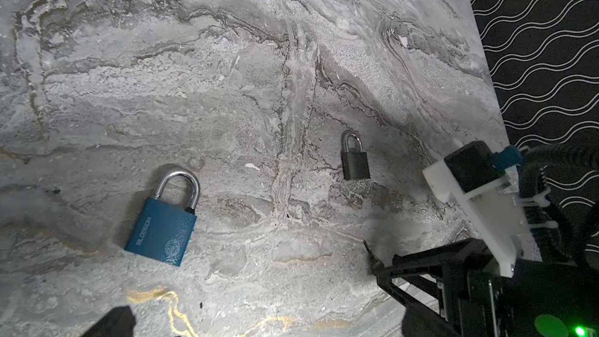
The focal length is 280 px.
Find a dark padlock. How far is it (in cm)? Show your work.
Pixel: (353, 159)
Edges: (349, 130), (357, 179)
Apparent span = √((357 - 349)² + (179 - 130)²) = 50 px
Actual span ≈ 5.5 cm
Depth = focal length × actual span / apparent span = 280 × 5.5 / 50 = 30.8 cm
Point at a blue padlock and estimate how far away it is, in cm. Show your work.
Pixel: (163, 227)
Edges: (143, 205), (194, 223)
Apparent span = √((194 - 143)² + (223 - 205)²) = 54 px
Actual span ≈ 3.5 cm
Depth = focal length × actual span / apparent span = 280 × 3.5 / 54 = 18.1 cm
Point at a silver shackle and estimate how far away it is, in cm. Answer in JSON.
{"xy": [177, 172], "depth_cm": 20.9}
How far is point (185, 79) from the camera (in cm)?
23.3
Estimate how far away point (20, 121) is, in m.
0.17
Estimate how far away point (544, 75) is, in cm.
54.6
